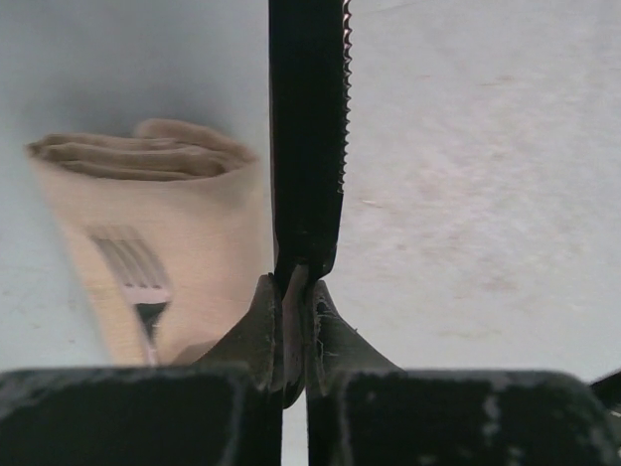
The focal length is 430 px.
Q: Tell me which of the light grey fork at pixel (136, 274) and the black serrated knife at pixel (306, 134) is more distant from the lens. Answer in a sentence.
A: The light grey fork is farther.
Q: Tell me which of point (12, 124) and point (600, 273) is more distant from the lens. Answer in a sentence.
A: Point (600, 273) is farther.
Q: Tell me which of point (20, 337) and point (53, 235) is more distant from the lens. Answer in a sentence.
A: Point (20, 337) is farther.
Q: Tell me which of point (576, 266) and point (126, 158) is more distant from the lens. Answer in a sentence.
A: Point (576, 266) is farther.
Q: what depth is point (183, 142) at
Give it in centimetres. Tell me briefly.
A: 17.8 cm from the camera.
